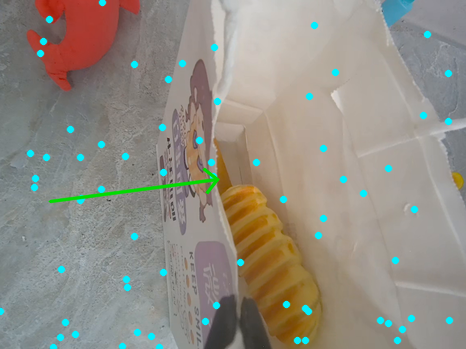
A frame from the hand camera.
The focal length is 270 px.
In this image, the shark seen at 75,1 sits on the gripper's left.
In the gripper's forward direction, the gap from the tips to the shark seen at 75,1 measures 11.2 in.
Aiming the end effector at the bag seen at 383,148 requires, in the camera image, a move up.
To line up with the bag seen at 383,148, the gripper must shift right.
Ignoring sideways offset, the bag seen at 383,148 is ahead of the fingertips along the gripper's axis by 3.8 in.
